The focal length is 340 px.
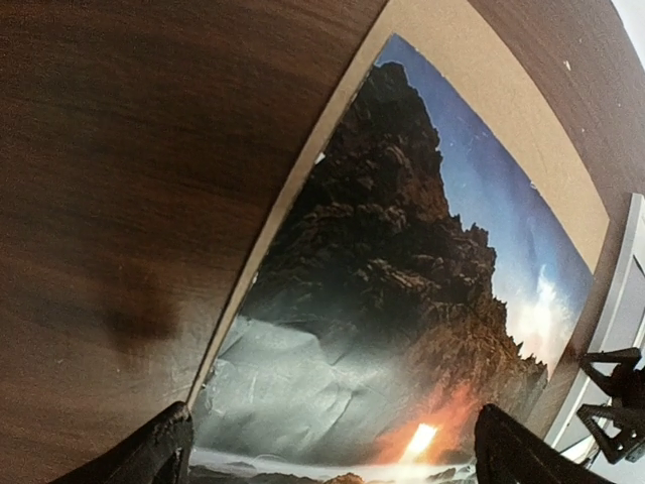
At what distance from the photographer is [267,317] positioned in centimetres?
13.1

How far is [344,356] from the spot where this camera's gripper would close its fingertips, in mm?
58

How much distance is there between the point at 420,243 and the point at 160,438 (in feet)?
0.43

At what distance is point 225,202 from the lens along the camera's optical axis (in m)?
0.12

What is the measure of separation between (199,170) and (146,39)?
5.3 centimetres

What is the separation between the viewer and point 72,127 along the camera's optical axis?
0.09 metres

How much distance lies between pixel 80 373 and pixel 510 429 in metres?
0.15

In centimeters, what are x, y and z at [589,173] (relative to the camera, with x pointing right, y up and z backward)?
(22.1, 6.7, -22.8)

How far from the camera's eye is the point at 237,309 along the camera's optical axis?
12.5 centimetres

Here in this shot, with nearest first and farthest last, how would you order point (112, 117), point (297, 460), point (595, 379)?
point (112, 117)
point (297, 460)
point (595, 379)

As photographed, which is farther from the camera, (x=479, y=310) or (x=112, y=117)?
(x=479, y=310)

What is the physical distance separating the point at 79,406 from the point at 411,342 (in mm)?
160

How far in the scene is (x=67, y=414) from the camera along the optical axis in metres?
0.10

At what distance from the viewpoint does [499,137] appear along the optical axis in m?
0.17

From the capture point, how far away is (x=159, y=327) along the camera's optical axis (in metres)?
0.11

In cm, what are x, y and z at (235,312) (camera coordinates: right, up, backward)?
(-3.7, -2.3, -12.5)

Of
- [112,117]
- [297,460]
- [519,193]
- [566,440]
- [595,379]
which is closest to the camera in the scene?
[112,117]

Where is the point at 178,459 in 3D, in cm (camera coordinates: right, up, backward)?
(-4.6, -6.2, -8.2)

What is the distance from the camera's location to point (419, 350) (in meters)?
0.17

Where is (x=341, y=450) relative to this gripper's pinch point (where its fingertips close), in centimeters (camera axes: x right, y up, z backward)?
(0.4, -5.6, -7.2)

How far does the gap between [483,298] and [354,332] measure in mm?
88

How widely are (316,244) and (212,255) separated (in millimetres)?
41

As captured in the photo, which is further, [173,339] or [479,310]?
[479,310]

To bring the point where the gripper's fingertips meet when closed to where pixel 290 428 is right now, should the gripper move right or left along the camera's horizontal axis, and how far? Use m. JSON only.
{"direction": "left", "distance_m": 0.020}

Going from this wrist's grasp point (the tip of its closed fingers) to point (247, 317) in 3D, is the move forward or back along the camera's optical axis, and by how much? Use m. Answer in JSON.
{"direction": "forward", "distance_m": 0.034}

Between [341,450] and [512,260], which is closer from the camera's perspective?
[341,450]

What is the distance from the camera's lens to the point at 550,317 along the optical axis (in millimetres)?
235
